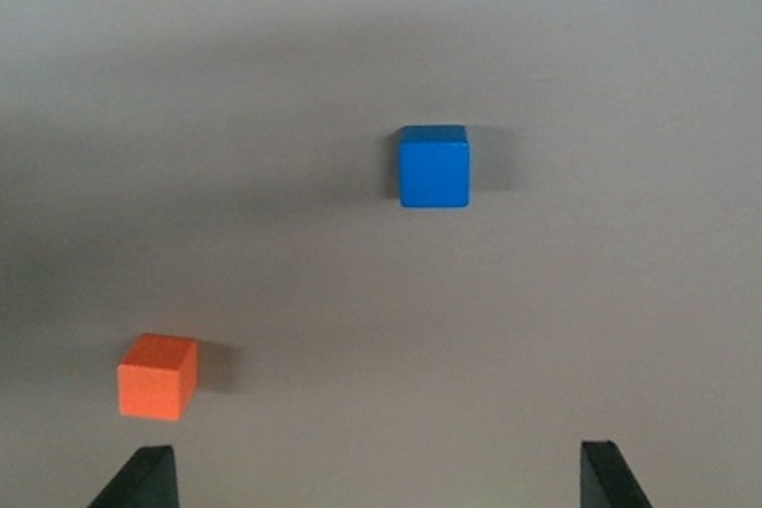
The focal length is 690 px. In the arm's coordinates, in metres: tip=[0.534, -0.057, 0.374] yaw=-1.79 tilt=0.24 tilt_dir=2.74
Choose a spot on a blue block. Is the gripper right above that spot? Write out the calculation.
Blue block: at (433, 149)
Where the gripper would land: (426, 110)
Offset right in the image ≈ 0.006 m
Offset up in the image ≈ -0.018 m
Image right, in the arm's axes = (cos(yaw), sin(yaw)) = (cos(-1.79), sin(-1.79)) = (-0.217, -0.976)
Image up, in the arm's axes = (-sin(yaw), cos(yaw)) = (0.976, -0.217)
Move = offset right × image right + offset up × image up = 0.006 × (-0.217, -0.976) + (-0.018) × (0.976, -0.217) = (-0.019, -0.002) m
New position = tip + move = (0.534, -0.057) + (-0.019, -0.002) = (0.515, -0.059) m
Length of the move = √((-0.019)² + (-0.002)²) = 0.019 m
Lined up (within 0.02 m)? 0.019 < 0.02, so yes
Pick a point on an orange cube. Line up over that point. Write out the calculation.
Orange cube: at (158, 374)
Where the gripper would land: (426, 110)
Offset right in the image ≈ -0.219 m
Offset up in the image ≈ -0.205 m
Image right, in the arm's axes = (cos(yaw), sin(yaw)) = (cos(-1.79), sin(-1.79)) = (-0.217, -0.976)
Image up, in the arm's axes = (-sin(yaw), cos(yaw)) = (0.976, -0.217)
Move = offset right × image right + offset up × image up = -0.219 × (-0.217, -0.976) + (-0.205) × (0.976, -0.217) = (-0.153, 0.258) m
New position = tip + move = (0.534, -0.057) + (-0.153, 0.258) = (0.381, 0.201) m
Length of the move = √((-0.153)² + 0.258²) = 0.300 m
Lined up to begin with (within 0.02 m)? 0.300 ≥ 0.02, so no
